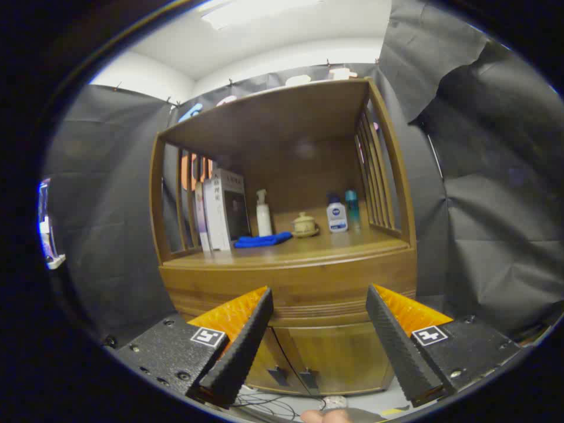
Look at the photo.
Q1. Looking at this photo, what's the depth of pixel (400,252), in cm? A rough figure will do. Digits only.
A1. 23

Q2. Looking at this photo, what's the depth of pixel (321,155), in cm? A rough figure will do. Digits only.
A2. 63

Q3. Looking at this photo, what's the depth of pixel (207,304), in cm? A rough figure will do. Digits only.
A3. 32

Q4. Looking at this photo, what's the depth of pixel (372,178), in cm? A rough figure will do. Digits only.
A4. 43

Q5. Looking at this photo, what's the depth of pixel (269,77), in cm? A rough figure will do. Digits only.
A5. 111

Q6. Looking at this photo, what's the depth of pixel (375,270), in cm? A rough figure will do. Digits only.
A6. 24

